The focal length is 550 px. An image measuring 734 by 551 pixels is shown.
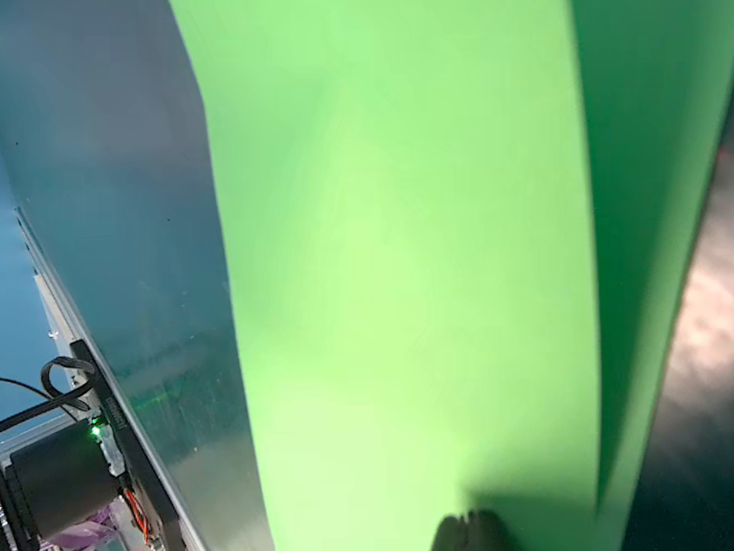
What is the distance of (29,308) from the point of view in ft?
2.371

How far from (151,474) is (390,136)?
0.390 metres

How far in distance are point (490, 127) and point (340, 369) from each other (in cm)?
6.7

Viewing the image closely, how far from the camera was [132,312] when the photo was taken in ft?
0.951

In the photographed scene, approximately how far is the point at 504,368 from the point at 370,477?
2.26 inches

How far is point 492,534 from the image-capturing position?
0.279 feet

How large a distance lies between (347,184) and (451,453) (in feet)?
0.149

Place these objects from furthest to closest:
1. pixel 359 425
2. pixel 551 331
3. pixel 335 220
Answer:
pixel 359 425 > pixel 335 220 > pixel 551 331

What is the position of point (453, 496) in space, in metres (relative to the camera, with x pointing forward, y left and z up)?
(0.098, -0.016, -0.036)

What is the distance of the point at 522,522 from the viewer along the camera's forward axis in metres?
0.085

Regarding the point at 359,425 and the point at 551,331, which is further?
the point at 359,425

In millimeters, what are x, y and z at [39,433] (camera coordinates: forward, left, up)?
(481, 244, -110)

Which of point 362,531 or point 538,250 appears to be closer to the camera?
point 538,250

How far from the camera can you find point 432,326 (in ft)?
0.281

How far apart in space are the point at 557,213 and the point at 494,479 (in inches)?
1.81

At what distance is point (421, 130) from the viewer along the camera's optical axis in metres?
0.070

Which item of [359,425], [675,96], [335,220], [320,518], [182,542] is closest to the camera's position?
[675,96]

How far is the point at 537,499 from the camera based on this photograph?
0.080 m

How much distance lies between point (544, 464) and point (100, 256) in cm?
28.7

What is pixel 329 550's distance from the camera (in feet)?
0.523

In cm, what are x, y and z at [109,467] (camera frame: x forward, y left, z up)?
(44.6, 17.9, -12.7)

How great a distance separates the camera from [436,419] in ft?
0.310
